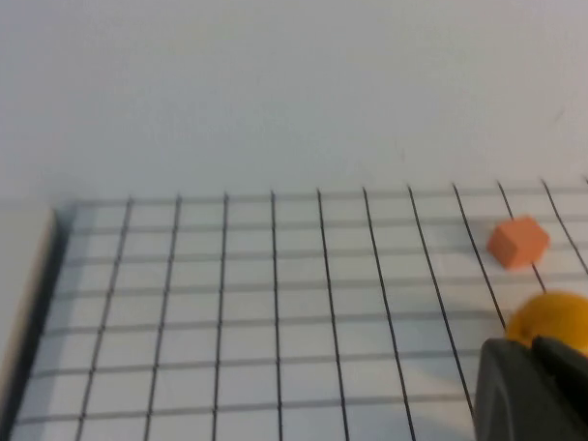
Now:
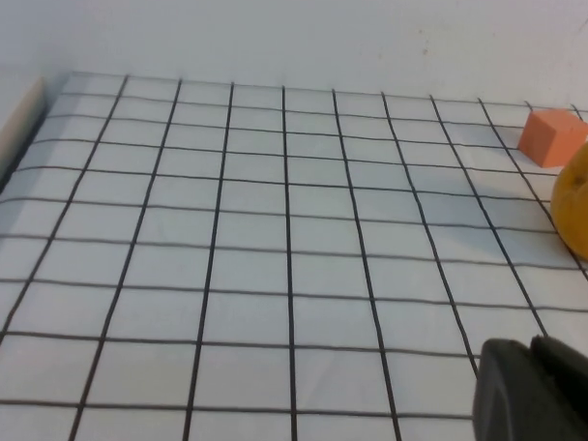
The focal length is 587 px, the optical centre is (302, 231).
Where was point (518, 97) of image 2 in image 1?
[491, 178]
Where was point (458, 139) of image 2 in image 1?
[433, 244]
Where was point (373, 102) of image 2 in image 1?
[356, 204]
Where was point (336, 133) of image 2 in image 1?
[320, 248]
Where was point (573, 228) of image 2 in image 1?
hidden
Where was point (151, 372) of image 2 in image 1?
out of view
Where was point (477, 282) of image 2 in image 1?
[439, 424]
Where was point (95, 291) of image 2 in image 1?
out of view
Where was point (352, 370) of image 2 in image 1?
out of view
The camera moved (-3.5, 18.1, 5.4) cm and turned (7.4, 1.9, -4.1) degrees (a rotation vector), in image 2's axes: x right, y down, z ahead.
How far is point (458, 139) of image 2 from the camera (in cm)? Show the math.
Same point in image 1: (433, 244)
Lens distortion: small
Corrected for the turn = (433, 244) rotated by (-7.4, -1.9, 4.1) degrees = (410, 329)
Shift in y = 329 - 139 = 190 px
Pixels from centre = 329 - 231 = 98 px
Depth = (focal length * move down - pixels from centre * move ahead) / shift = (587 * 18.1 - 98 * 5.4) / 190 = (10624.7 - 529.2) / 190 = 10095.5 / 190 = 53.1 cm
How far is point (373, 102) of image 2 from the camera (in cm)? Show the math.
Same point in image 1: (356, 204)
Lens distortion: small
Corrected for the turn = (356, 204) rotated by (-7.4, -1.9, 4.1) degrees = (336, 283)
Shift in y = 283 - 102 = 181 px
Pixels from centre = 283 - 231 = 52 px
Depth = (focal length * move down - pixels from centre * move ahead) / shift = (587 * 18.1 - 52 * 5.4) / 181 = (10624.7 - 280.8) / 181 = 10343.9 / 181 = 57.1 cm
